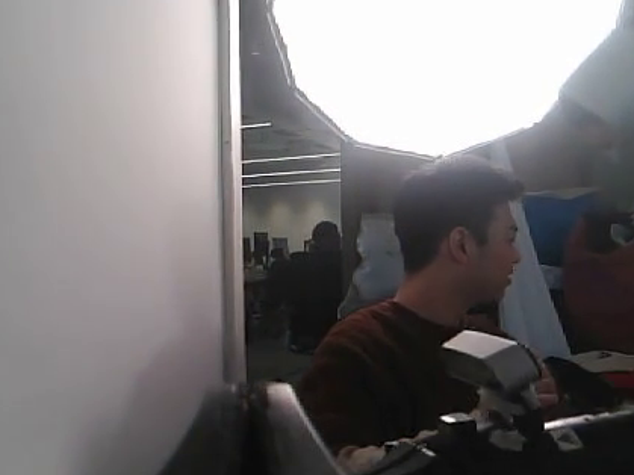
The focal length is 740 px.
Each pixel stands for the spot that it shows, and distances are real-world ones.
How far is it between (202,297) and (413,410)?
0.541 m

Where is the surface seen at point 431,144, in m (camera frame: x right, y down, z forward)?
(0.297, -0.243, 1.982)

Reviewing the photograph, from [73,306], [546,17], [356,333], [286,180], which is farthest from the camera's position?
[286,180]

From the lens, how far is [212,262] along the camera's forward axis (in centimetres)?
159.3

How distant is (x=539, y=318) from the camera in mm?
2277

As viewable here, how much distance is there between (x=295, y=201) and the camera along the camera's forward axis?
5.311 metres

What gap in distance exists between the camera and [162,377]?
1.377 m

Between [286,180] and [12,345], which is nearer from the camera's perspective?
[12,345]

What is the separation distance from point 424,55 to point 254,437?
1.708 meters

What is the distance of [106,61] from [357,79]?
760mm

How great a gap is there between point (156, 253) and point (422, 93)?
0.817 m

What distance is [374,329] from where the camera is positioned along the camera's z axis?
128.5 centimetres

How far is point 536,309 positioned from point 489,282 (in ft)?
3.187

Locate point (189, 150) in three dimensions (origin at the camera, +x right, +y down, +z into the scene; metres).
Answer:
(-0.261, -0.179, 1.514)

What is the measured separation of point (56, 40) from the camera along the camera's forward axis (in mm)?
1114

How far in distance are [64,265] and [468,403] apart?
2.231ft

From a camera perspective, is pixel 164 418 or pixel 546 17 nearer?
pixel 164 418

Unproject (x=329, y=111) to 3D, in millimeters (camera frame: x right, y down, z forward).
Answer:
(31, -330, 1954)

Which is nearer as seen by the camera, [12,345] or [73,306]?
[12,345]

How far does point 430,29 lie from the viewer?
5.451 ft

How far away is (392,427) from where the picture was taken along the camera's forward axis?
3.883ft

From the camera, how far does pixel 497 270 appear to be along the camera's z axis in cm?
137.5

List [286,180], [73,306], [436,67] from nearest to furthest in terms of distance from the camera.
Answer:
[73,306] < [436,67] < [286,180]
